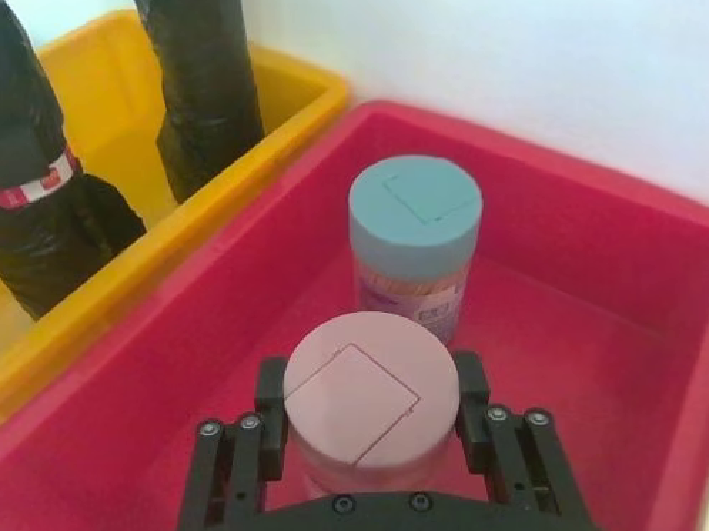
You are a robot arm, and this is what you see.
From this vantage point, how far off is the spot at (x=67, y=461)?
181 millimeters

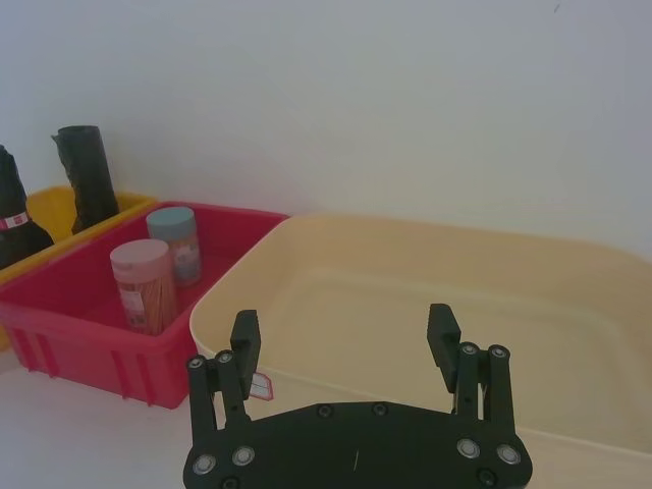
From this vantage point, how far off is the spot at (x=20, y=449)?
275 millimeters

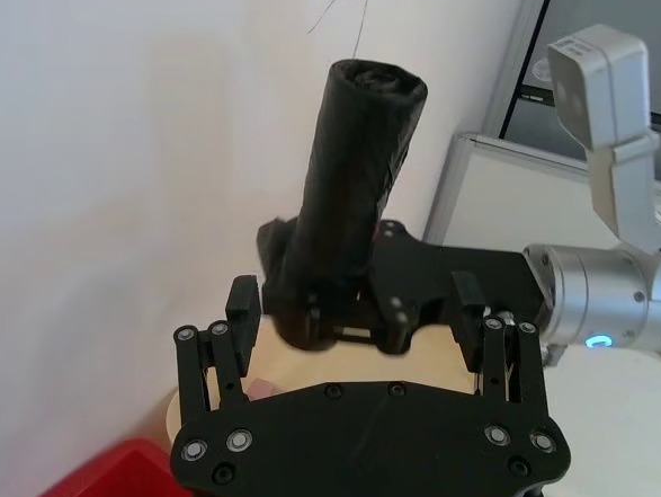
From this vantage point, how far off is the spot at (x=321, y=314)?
198 millimeters

